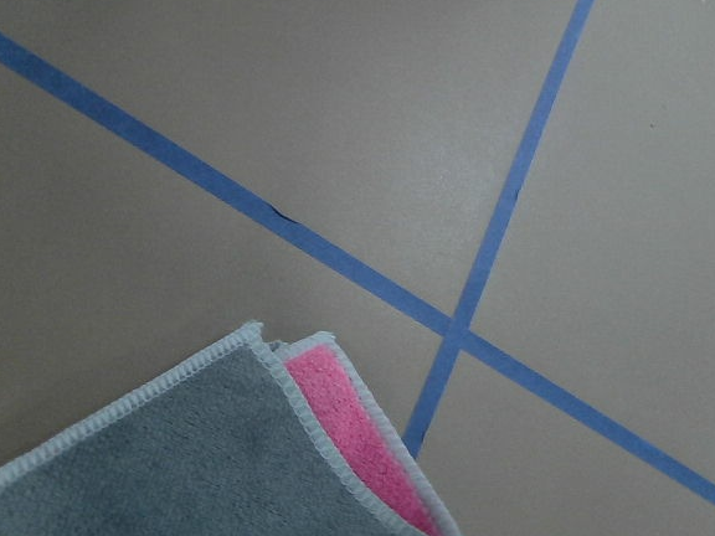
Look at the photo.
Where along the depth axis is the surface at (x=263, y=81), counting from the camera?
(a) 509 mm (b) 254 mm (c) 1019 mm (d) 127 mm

(b) 254 mm

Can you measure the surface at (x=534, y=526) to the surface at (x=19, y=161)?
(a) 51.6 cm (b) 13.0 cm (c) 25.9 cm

(c) 25.9 cm

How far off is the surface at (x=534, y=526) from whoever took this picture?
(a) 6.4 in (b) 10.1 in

(b) 10.1 in

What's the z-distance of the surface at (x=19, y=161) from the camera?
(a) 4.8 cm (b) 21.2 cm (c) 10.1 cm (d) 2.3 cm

(b) 21.2 cm

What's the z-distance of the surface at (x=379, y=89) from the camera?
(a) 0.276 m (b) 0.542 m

(a) 0.276 m

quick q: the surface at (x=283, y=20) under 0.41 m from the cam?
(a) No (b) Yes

(b) Yes

